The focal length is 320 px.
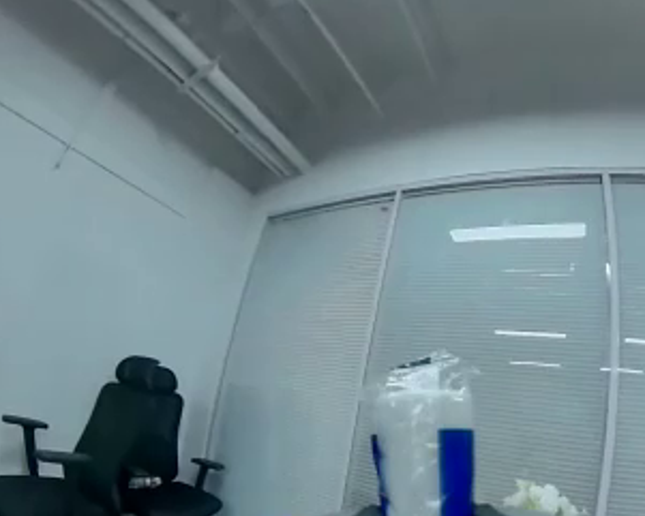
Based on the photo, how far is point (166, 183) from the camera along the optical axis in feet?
7.430

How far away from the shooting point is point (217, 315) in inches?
94.36

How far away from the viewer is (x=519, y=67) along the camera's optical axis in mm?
1899

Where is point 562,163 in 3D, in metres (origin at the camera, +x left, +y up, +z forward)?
(-1.143, 0.550, 1.370)

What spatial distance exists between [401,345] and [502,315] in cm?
48.2

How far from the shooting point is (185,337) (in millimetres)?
2196

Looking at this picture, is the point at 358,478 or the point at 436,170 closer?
the point at 358,478

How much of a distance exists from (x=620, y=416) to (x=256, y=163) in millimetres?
3016

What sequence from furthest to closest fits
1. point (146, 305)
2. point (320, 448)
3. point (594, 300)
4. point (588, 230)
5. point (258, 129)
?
point (258, 129), point (146, 305), point (320, 448), point (588, 230), point (594, 300)

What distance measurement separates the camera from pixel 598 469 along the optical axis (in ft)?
2.221

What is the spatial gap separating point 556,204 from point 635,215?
371mm

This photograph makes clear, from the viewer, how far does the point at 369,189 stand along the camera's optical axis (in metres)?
2.027

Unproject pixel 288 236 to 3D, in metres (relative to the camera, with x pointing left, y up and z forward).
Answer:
(0.233, 0.147, 2.325)

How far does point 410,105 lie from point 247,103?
107.6 cm

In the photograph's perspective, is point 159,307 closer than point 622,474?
No

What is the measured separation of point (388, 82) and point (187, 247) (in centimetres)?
196.0

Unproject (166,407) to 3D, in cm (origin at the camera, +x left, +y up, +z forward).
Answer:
(104.0, -87.9, 191.3)

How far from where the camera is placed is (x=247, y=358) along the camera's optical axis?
202.0 centimetres

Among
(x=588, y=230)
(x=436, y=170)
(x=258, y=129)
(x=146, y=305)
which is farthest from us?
(x=258, y=129)

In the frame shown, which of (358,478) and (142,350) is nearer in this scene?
(358,478)

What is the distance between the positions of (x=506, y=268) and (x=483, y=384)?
0.537 m

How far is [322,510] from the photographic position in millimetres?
1250

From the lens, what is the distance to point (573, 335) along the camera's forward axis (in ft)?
3.217
